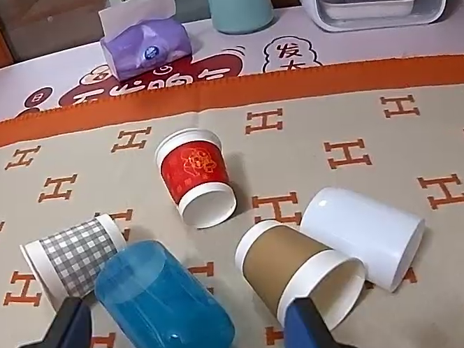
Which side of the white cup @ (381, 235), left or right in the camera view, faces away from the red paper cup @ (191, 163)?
right
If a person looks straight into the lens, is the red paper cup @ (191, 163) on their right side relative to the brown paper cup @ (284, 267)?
yes
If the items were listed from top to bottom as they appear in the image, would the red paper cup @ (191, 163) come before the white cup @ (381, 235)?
yes
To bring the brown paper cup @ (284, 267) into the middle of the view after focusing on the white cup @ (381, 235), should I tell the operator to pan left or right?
left
